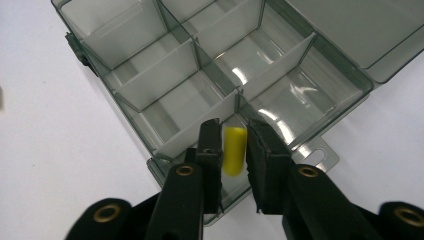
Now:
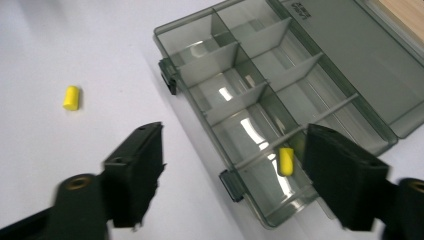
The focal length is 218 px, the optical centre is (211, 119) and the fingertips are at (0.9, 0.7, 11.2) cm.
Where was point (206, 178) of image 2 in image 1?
[144, 169]
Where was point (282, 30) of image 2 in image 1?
out of view
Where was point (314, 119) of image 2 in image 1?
[267, 74]
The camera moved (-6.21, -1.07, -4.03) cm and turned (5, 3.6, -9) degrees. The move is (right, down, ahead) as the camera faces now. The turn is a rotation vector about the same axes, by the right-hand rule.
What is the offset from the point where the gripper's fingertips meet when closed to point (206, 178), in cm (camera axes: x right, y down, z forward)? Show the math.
Same point in image 1: (144, 169)
Lens distortion: small
With the camera's turn undone = (144, 169) rotated by (-5, -3.6, 9) degrees = (118, 178)
Disparity in x = 118 - 206 = -88 px
Pixels from centre = 118 - 211 = -93 px
Depth = (focal length * move right - pixels from centre * move ahead) / disparity = (218 * (-6.21) - (-93) * (-4.03)) / (-88) = (-1353.78 - 374.79) / (-88) = -1728.57 / (-88) = 19.6 cm
Right of the camera = (x - centre x) * depth / focal length = (206 - 211) * 19.6 / 218 = -0.4 cm
Down from the camera = (y - centre y) * depth / focal length = (178 - 119) * 19.6 / 218 = 5.3 cm
From the fingertips = (right, down, depth) - fingertips = (-0.4, 5.3, 19.6) - (0.9, 0.7, 11.2) = (-1.3, 4.6, 8.4) cm
Between the fingers? no
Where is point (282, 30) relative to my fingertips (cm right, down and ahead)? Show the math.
Same point in image 1: out of view, so can't triangulate
Estimated depth ~ 22.2 cm
Right of the camera ~ 7.3 cm
Down from the camera ~ -9.2 cm
From the fingertips = (right, down, depth) - fingertips = (7.3, -9.2, 22.2) - (0.9, 0.7, 11.2) = (6.4, -9.9, 11.0) cm
Between the fingers? no
